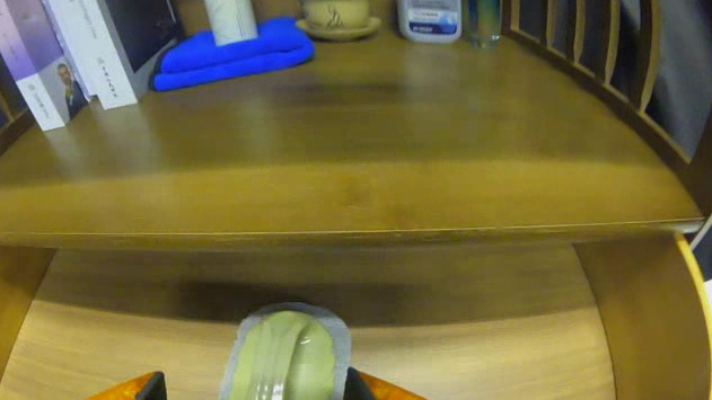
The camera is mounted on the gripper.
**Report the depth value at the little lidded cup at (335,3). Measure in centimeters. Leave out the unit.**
29.7

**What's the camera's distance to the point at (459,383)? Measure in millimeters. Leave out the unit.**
194

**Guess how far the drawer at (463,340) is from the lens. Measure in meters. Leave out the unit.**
0.216

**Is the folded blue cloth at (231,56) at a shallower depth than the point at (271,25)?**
yes

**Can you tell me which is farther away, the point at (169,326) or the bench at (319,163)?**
point at (169,326)

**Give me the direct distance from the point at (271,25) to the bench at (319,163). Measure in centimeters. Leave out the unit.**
26.3

